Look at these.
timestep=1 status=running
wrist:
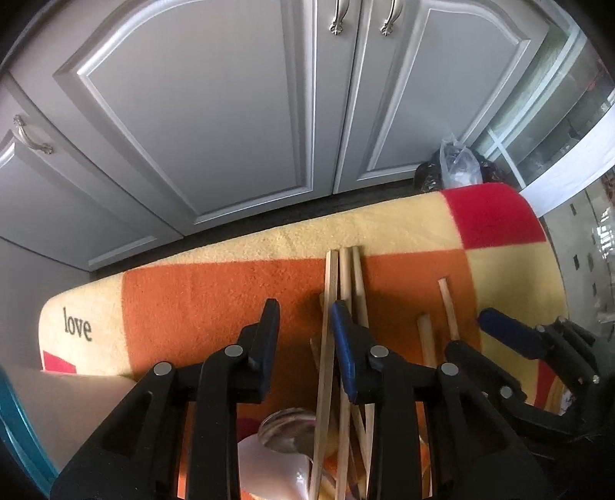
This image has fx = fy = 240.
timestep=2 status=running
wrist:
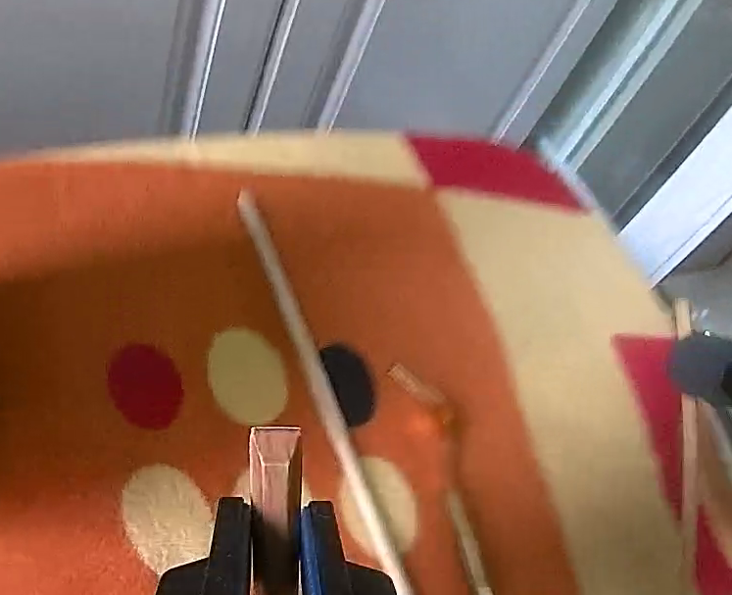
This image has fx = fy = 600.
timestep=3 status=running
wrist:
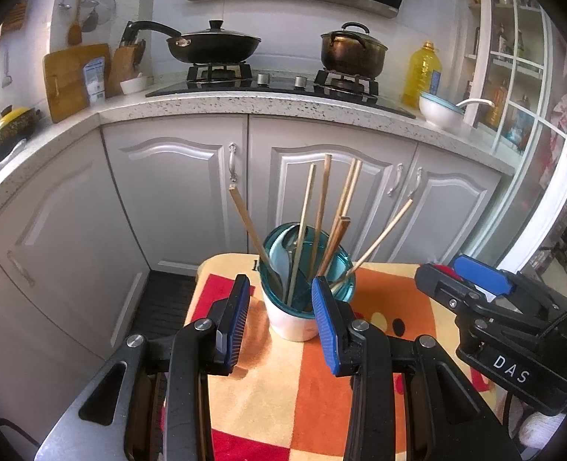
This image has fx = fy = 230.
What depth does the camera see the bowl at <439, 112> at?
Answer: 0.457m
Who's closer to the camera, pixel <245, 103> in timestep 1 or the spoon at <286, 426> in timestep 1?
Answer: the spoon at <286, 426> in timestep 1
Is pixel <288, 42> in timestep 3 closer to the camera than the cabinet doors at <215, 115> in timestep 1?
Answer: no
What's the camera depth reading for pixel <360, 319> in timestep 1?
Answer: 0.131m
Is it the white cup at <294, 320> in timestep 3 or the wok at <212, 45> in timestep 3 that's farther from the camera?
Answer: the wok
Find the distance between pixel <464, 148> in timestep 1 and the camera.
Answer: 0.437m
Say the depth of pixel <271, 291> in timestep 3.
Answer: 0.252m
